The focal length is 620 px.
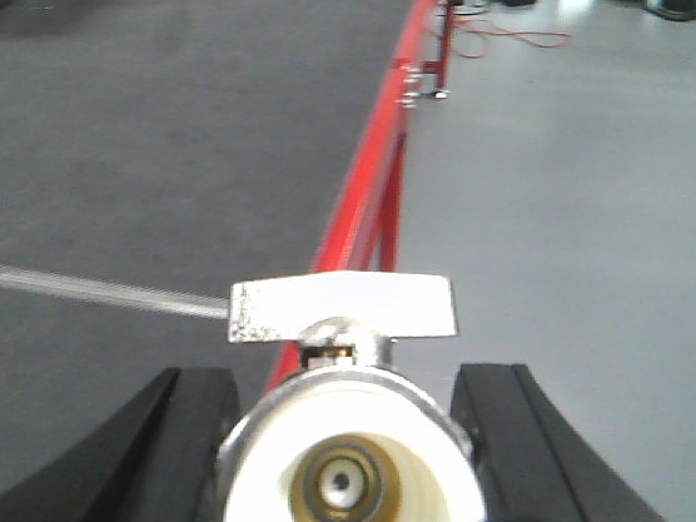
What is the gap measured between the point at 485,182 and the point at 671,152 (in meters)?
0.83

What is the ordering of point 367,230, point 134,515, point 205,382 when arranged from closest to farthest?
point 134,515 < point 205,382 < point 367,230

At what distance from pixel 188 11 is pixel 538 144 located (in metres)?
2.12

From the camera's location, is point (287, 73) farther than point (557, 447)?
Yes

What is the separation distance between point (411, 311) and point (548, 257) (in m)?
2.18

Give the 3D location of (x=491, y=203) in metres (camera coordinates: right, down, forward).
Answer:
(0.574, -0.232, 2.488)

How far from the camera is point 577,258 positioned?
221.7cm

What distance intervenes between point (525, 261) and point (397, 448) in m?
2.21

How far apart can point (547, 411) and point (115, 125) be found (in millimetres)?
857

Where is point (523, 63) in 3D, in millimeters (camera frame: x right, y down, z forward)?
(968, -1091, 3396)

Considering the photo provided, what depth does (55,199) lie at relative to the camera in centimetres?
73.8

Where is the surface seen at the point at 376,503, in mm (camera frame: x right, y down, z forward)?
(5, 43, 113)

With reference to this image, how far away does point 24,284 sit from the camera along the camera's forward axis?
64.4 centimetres

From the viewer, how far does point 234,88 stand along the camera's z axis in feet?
2.92

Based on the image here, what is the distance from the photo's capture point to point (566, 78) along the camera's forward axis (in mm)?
3239

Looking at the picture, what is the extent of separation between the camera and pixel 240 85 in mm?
892

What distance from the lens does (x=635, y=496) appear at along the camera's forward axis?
3.36 inches

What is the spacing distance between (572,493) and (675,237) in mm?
2480

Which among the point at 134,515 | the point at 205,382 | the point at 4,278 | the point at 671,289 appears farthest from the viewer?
the point at 671,289

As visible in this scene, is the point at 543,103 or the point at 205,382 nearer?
the point at 205,382

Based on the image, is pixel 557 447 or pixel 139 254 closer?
pixel 557 447

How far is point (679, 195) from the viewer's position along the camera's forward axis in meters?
2.46

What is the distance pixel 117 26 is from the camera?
3.178 feet
